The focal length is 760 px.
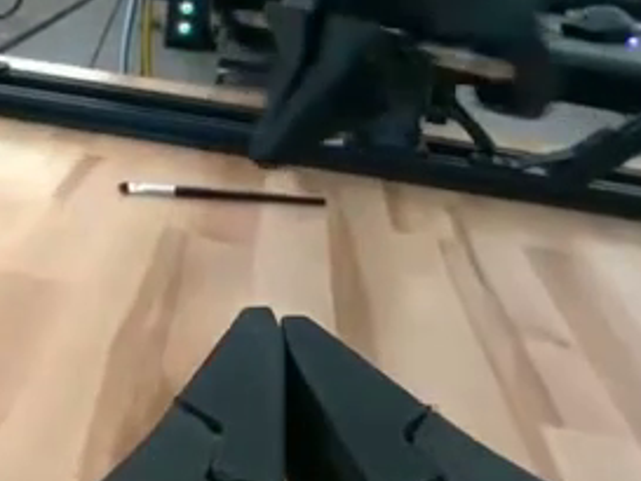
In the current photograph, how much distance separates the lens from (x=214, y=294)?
390 mm

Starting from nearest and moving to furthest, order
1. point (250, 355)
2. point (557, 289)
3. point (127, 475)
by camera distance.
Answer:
point (127, 475), point (250, 355), point (557, 289)

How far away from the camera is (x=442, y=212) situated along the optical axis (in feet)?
1.815

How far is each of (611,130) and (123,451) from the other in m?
0.456

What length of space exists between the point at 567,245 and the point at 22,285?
36.1cm

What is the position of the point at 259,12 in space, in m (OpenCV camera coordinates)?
(-0.033, -0.120, 0.395)

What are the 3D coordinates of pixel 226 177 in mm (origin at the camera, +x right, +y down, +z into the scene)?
(-68, -45, 537)

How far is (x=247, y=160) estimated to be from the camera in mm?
573

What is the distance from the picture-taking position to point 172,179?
1.686 feet

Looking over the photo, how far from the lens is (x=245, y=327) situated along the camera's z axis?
0.330 ft

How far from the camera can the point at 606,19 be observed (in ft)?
3.330

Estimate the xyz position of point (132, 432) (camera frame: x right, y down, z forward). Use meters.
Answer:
(-0.072, 0.073, 0.286)

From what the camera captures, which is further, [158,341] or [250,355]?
[158,341]

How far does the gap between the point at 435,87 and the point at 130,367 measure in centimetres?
18.7

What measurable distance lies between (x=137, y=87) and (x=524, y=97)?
381 mm

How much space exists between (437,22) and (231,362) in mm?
272

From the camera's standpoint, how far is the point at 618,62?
2.919 ft

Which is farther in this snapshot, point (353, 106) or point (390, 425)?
point (353, 106)

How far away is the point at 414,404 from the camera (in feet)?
0.260

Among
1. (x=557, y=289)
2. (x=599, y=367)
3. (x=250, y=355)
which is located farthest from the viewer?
(x=557, y=289)

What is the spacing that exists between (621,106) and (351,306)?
62.0cm

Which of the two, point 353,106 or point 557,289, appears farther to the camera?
point 557,289

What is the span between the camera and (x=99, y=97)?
607mm
